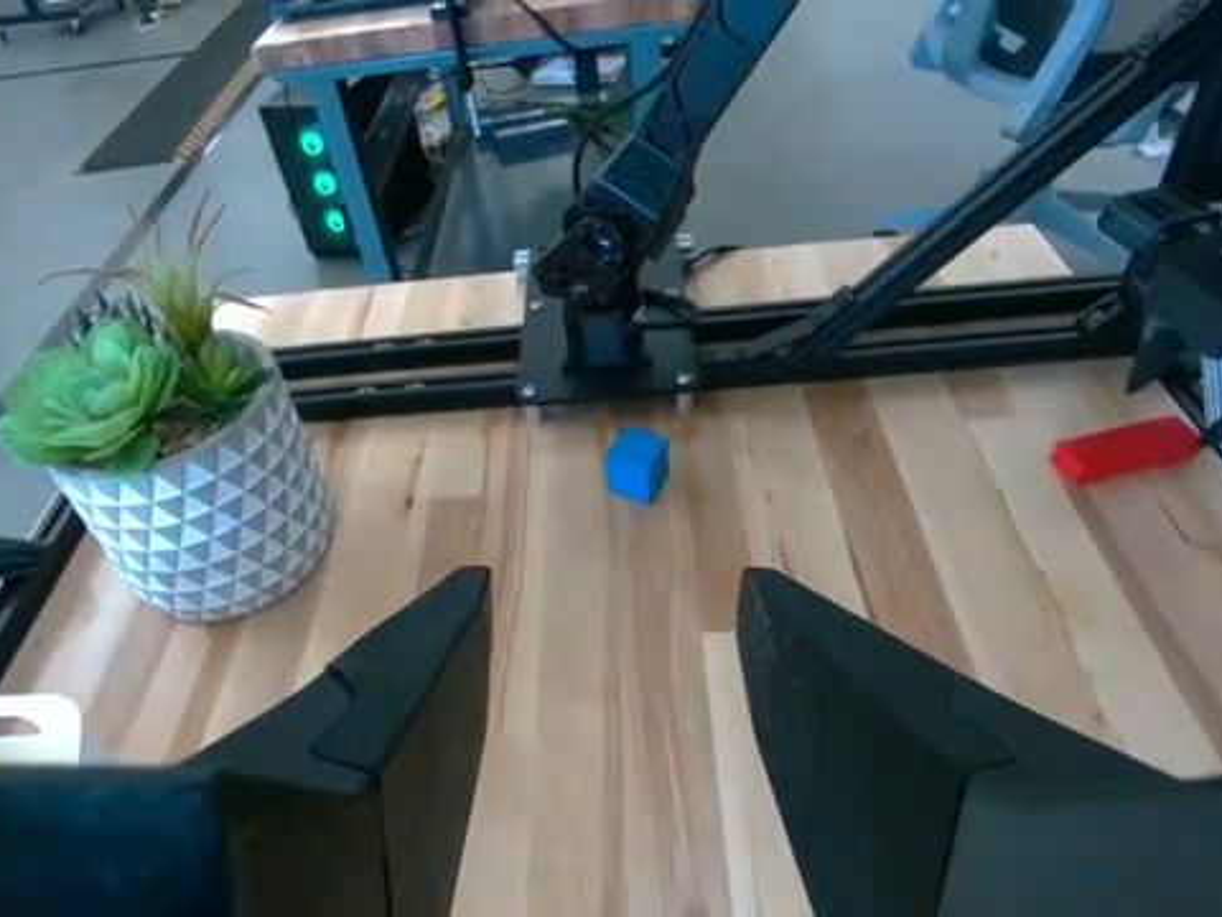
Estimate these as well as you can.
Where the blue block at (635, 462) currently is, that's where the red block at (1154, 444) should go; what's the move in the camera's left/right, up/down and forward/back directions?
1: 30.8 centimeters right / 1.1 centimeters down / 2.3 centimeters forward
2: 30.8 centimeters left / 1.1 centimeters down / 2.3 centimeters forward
2
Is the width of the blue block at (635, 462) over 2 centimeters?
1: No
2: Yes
2
